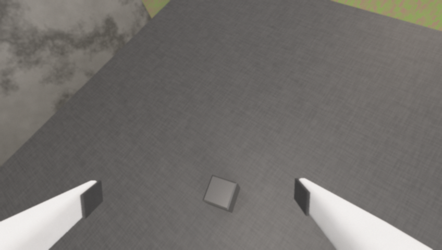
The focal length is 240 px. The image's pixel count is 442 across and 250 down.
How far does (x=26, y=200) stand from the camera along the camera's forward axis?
245 mm

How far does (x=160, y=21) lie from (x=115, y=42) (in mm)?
352

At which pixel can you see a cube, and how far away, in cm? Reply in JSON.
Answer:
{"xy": [221, 193], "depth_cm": 18.6}

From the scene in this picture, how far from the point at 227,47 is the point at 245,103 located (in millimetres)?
81

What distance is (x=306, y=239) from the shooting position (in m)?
0.180

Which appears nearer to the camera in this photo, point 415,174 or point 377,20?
point 415,174

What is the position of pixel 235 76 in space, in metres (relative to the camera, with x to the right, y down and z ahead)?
(0.015, -0.053, 0.260)

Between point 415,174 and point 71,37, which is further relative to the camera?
point 71,37

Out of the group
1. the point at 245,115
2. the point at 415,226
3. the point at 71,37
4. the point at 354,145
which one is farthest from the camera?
the point at 71,37

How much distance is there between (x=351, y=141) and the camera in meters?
0.205

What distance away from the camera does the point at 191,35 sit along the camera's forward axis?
30.1cm

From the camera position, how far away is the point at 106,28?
1.896 feet

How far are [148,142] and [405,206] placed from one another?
0.224 meters

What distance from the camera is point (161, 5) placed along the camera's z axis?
1.823 metres

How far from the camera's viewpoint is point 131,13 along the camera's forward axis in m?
0.608

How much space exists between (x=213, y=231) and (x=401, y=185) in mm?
150

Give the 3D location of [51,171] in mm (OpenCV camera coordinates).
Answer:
(-179, 49, 255)

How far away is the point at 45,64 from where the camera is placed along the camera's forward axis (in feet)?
1.680
